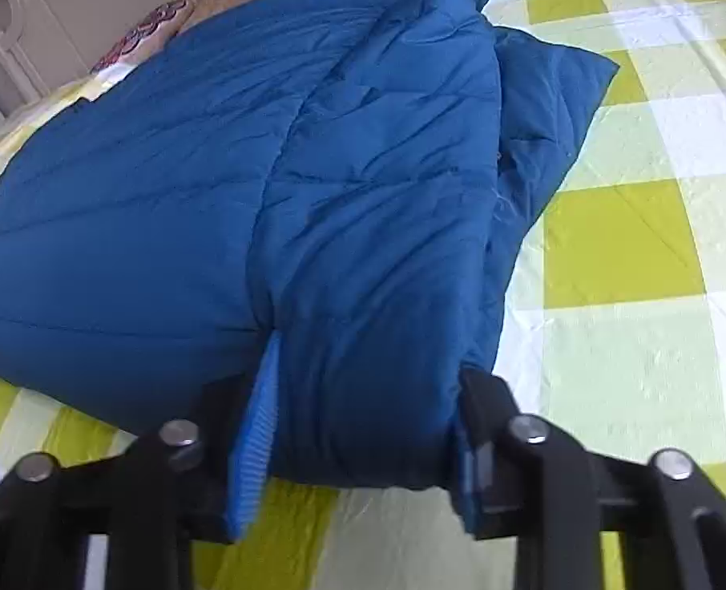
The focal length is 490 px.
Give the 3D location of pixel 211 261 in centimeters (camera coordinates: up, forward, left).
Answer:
(0.9, 14.3, 4.5)

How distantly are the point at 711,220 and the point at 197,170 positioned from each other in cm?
18.5

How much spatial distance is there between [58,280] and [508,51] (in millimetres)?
212

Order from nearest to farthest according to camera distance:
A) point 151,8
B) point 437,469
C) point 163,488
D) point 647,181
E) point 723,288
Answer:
1. point 163,488
2. point 437,469
3. point 723,288
4. point 647,181
5. point 151,8

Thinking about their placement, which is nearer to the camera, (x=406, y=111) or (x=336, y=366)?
(x=336, y=366)

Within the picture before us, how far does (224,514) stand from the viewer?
0.070m

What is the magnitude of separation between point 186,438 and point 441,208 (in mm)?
86

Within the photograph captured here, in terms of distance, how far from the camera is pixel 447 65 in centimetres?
16.5

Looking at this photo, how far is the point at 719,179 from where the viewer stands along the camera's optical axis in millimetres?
151

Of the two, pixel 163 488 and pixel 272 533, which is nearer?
pixel 163 488

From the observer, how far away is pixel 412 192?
5.27 inches

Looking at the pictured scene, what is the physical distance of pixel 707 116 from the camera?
0.558ft

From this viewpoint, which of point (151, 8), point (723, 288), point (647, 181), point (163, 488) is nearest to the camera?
point (163, 488)

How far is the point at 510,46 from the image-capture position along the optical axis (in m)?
0.188

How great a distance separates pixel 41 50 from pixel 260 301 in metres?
2.008

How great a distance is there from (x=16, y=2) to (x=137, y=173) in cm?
190.4

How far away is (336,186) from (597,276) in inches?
3.59

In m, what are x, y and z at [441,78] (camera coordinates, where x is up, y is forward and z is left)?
(0.076, 0.162, -0.029)

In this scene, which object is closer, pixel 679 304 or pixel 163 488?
pixel 163 488

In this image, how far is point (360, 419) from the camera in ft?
0.359

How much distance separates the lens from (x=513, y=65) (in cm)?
18.2

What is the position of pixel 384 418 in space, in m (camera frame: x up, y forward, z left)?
(-0.027, 0.106, -0.005)

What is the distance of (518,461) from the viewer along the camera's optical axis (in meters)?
0.079
